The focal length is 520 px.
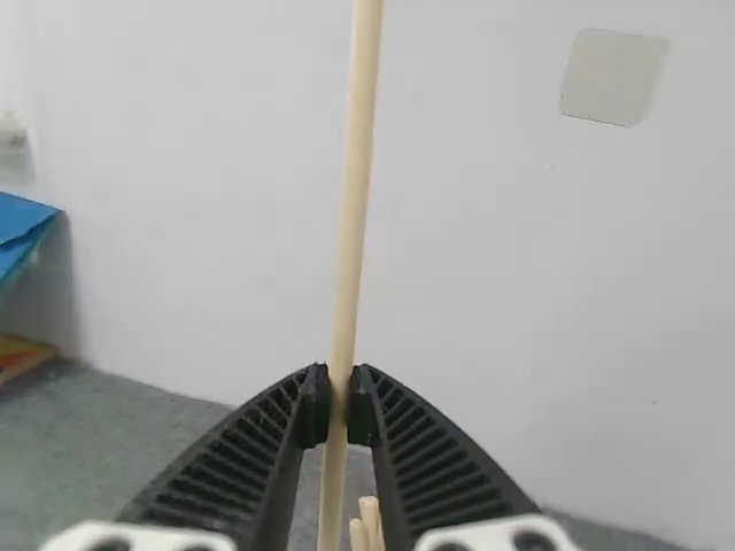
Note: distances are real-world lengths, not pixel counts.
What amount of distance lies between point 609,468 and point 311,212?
1.088ft

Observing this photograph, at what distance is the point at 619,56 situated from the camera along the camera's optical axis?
1.109ft

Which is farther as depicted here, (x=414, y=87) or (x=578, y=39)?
(x=414, y=87)

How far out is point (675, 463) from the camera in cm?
41.3

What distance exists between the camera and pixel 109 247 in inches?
21.40

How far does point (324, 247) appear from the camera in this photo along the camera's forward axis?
459 millimetres

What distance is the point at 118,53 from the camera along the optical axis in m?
0.46

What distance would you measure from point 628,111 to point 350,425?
0.32 metres

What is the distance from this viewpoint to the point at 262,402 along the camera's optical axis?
0.359 ft

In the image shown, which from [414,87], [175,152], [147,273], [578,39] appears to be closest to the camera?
[578,39]

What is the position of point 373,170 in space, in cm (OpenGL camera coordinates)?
(-0.4, 8.6, -41.9)

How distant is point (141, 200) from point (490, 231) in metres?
0.34

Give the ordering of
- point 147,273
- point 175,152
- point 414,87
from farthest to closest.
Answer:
point 147,273
point 175,152
point 414,87

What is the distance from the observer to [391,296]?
0.45m

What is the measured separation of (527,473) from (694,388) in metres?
0.16

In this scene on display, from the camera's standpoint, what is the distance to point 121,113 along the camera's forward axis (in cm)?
48.3

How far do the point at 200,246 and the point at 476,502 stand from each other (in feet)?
1.53

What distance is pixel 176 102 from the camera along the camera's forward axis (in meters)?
0.46

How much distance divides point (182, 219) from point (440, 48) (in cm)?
28.8

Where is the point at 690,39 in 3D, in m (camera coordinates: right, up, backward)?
(0.194, 0.147, -0.322)

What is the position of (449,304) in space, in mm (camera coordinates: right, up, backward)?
(60, -24, -436)

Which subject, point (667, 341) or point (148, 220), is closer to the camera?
point (667, 341)

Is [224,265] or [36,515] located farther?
[224,265]
